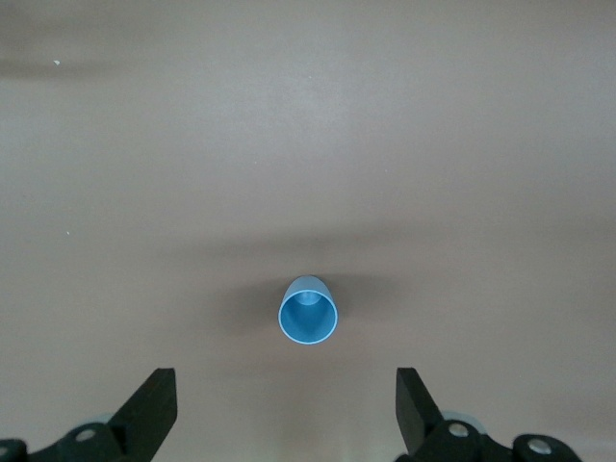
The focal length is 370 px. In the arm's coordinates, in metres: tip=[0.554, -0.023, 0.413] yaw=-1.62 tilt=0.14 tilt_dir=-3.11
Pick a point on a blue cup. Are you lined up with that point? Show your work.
Blue cup: pixel (309, 313)
Where the gripper would land: (300, 215)
Offset right in the picture ~ 0.011 m
Offset up in the picture ~ -0.154 m
Picture right, in the arm's axes = (cos(yaw), sin(yaw)) = (cos(-1.62), sin(-1.62)) = (-0.049, -0.999)
Picture up, in the arm's axes = (-sin(yaw), cos(yaw)) = (0.999, -0.049)
Move = offset right * picture right + offset up * picture up = 0.011 * (-0.049, -0.999) + (-0.154) * (0.999, -0.049) = (-0.154, -0.003) m
Target = tip + move = (0.554, -0.023) + (-0.154, -0.003) = (0.400, -0.026) m
Distance to move = sqrt((-0.154)**2 + (-0.003)**2) = 0.154 m
Lined up (within 0.02 m)? 0.154 >= 0.02, so no
